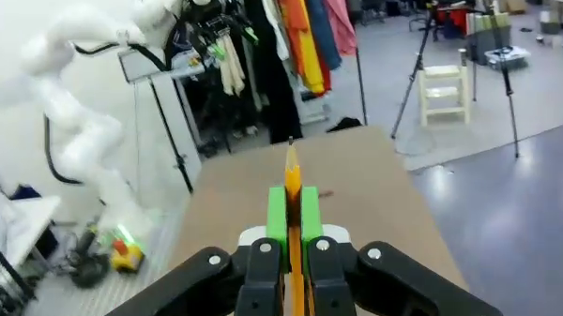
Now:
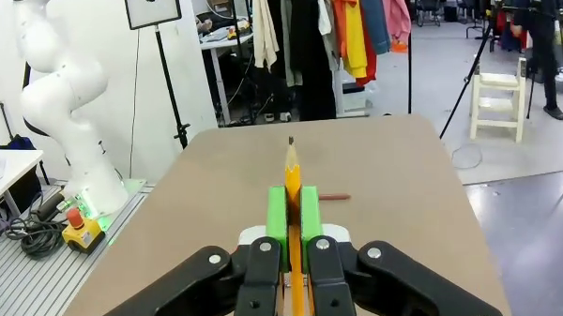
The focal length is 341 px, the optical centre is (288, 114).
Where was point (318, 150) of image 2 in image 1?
[302, 163]
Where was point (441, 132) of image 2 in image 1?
[396, 125]
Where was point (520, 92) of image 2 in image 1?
[462, 79]
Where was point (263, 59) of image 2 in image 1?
[231, 86]
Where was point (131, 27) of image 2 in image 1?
[128, 80]
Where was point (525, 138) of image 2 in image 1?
[474, 118]
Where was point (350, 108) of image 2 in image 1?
[310, 113]
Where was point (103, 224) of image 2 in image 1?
[142, 248]
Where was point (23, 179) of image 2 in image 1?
hidden
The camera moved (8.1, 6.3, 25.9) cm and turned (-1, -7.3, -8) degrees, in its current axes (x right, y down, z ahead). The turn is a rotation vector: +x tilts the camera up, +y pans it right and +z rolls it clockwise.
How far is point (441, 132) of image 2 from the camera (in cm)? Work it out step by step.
Match in image 1: (396, 125)
Lens distortion: too large to triangulate
Depth by eye ≈ 244.2 cm
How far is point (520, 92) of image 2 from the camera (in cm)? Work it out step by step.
Match in image 1: (462, 79)
Lens distortion: too large to triangulate
Depth by eye ≈ 211.7 cm
